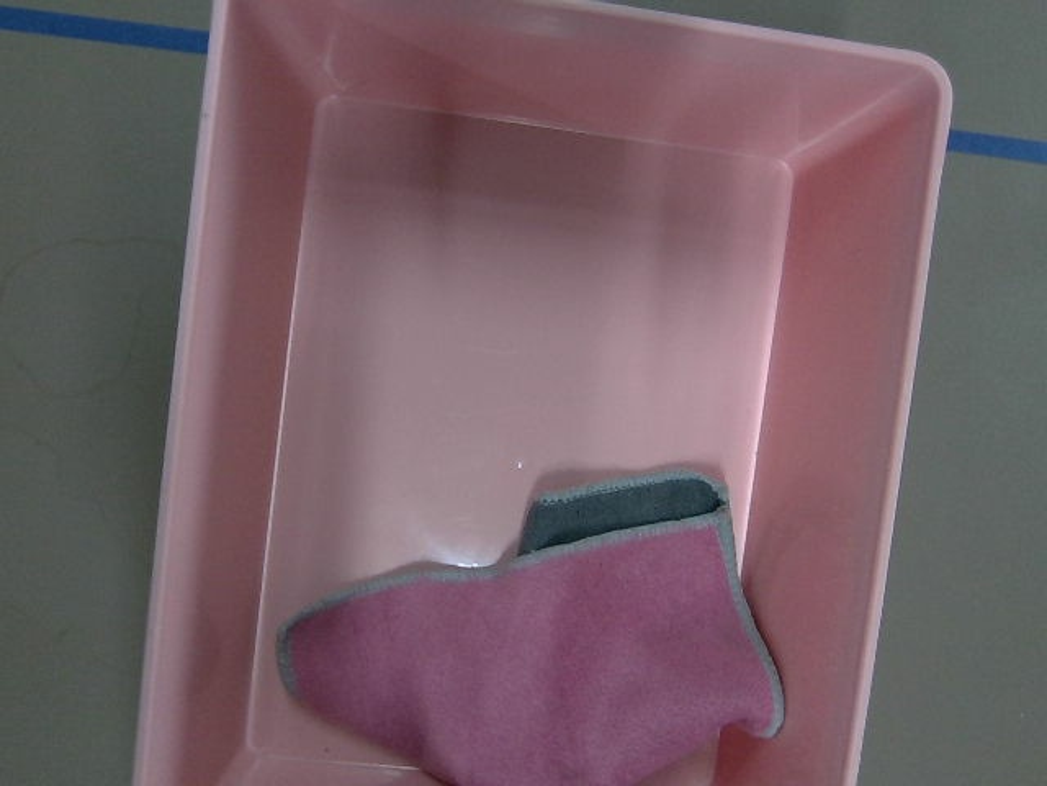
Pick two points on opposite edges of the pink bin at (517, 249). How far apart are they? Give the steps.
Real size: about 24.4 cm
Edges: (176, 374), (900, 450)
Size in the image = sqrt((900 - 176)^2 + (450 - 374)^2) = 728 px
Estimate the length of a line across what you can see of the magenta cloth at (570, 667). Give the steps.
Real size: about 19.5 cm
Edges: (328, 719), (755, 628)
Size in the image = sqrt((755 - 328)^2 + (719 - 628)^2) = 437 px
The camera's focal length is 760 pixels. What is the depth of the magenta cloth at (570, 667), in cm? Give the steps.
Depth = focal length * real size / size in the image = 760 * 19.5 / 437 = 33.9 cm
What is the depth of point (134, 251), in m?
0.34
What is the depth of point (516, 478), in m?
0.35
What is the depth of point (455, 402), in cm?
35.0
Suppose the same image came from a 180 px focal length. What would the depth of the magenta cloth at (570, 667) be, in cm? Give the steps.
Depth = focal length * real size / size in the image = 180 * 19.5 / 437 = 8.0 cm
